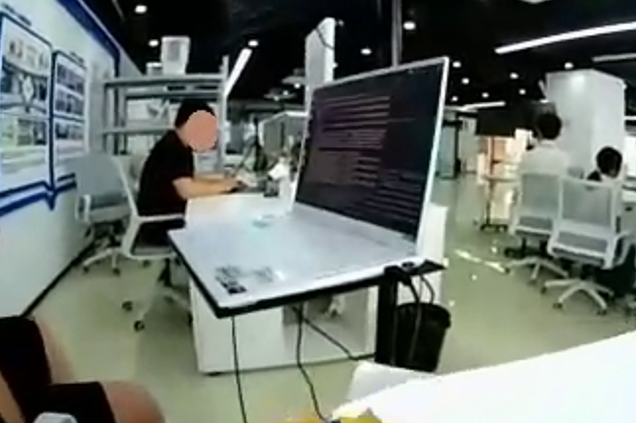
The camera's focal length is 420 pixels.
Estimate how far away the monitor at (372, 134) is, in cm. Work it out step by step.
Actual span ~ 22.1 cm
Opposite edges: (359, 220), (382, 71)
Span in pixels = sqrt((382 - 359)**2 + (220 - 71)**2) = 151 px
Distance from the camera = focal length * actual span / span in pixels = 420 * 22.1 / 151 = 61.5 cm
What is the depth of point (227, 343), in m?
1.794
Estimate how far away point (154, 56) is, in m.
5.161
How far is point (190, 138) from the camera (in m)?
2.214
